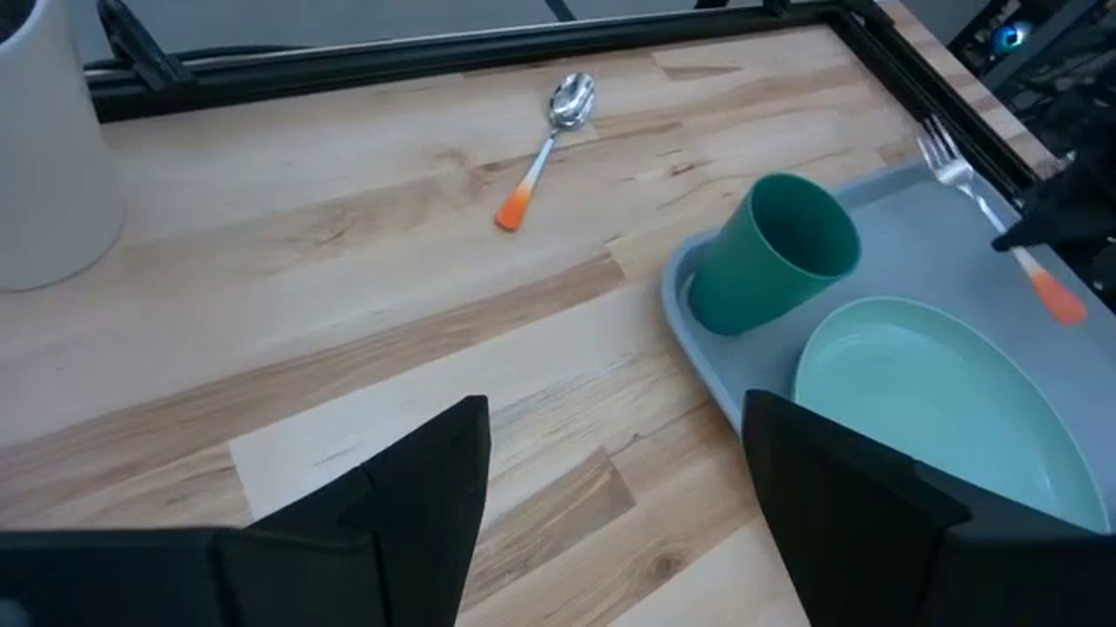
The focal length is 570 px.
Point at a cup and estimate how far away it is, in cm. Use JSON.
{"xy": [773, 270], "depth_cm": 32.2}
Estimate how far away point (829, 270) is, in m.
0.35
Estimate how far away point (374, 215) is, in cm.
37.7
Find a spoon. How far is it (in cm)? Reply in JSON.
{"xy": [576, 94], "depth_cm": 46.5}
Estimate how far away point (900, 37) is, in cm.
69.5
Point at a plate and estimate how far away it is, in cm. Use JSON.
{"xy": [904, 375], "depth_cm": 43.4}
